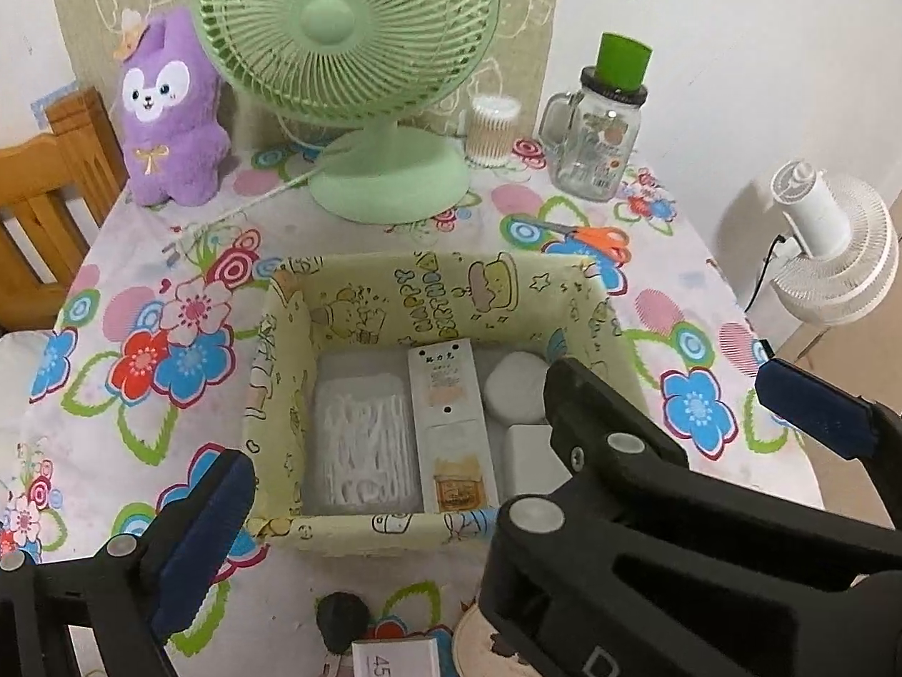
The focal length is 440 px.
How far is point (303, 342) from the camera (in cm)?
27.0
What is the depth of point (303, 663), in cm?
20.0
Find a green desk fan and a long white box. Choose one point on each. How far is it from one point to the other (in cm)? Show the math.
Green desk fan: pixel (364, 69), depth ~ 25.5 cm
Long white box: pixel (450, 427), depth ~ 26.4 cm
Gap in the image plane ~ 24.0 cm
Depth gap = 26.4 - 25.5 = 0.9 cm
Straight-line distance = sqrt(gap in the image plane**2 + depth gap**2) = sqrt(24.0**2 + 0.9**2) = 24.0 cm
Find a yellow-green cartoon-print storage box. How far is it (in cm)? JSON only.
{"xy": [343, 537], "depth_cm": 16.2}
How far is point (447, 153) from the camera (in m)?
0.46
